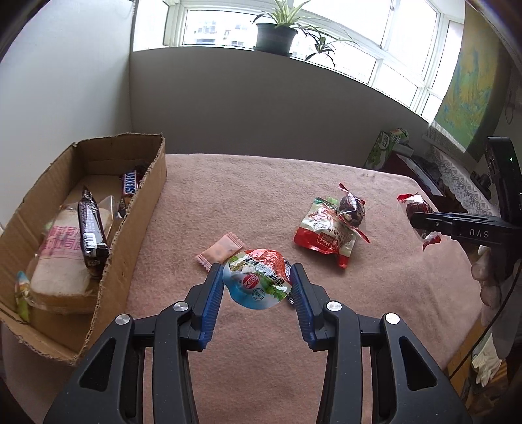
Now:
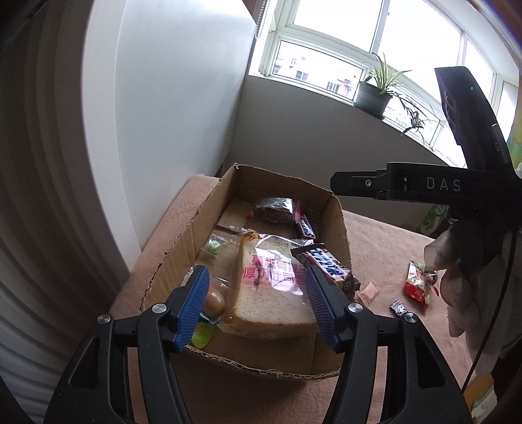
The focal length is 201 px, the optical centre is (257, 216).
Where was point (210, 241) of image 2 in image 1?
[48, 223]
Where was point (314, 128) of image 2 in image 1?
[209, 83]
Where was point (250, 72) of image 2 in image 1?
[136, 48]
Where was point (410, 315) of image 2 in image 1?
on the gripper
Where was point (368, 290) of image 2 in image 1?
[216, 248]
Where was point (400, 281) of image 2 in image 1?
[291, 228]
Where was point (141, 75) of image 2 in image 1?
out of view
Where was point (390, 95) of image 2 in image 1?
[294, 30]
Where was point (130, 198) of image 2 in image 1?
out of view
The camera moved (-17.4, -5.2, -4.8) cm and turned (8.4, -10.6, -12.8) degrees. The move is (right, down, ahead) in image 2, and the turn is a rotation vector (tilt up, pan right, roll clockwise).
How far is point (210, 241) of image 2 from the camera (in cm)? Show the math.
Match in image 1: (48, 223)
Lens distortion: too large to triangulate
Depth ≈ 24.1 cm
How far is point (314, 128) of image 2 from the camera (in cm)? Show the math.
Match in image 1: (209, 83)
Lens distortion: too large to triangulate
Depth ≈ 68.9 cm
